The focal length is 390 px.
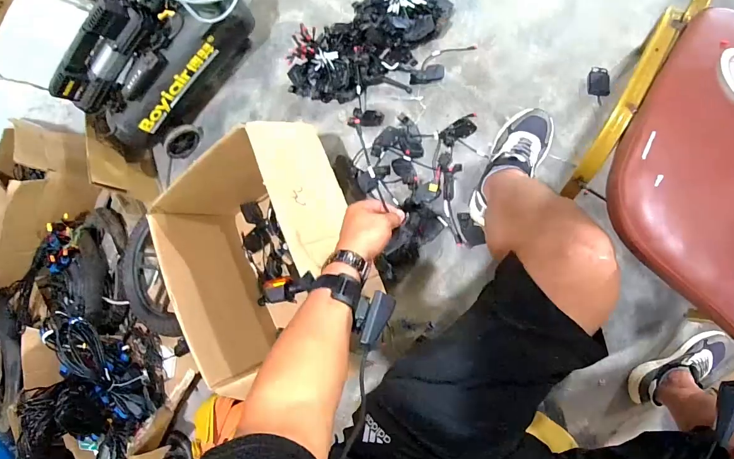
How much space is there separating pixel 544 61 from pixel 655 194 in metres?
0.595

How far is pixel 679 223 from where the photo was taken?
287mm

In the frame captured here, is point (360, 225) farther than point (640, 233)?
Yes

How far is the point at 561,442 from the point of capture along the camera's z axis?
487mm

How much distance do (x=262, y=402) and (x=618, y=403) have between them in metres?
0.766

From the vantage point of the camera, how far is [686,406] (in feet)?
1.385

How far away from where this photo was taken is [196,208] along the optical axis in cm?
80.6

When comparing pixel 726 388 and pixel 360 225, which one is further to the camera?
pixel 360 225

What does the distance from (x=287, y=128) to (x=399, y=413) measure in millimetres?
529

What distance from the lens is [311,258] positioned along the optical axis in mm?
612

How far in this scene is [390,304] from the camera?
18.35 inches

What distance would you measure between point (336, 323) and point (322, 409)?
97mm

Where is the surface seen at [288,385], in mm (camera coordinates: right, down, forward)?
(-76, 137, 328)

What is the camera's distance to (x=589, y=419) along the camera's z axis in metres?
0.678

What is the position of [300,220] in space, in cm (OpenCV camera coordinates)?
(-11.0, -1.6, 63.3)

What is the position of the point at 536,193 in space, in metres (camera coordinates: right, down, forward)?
(0.190, -0.044, 0.412)

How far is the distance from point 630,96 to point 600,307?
255 mm

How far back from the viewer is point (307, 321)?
389 millimetres

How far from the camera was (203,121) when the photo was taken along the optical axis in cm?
106.6

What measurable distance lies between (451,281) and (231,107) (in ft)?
2.535
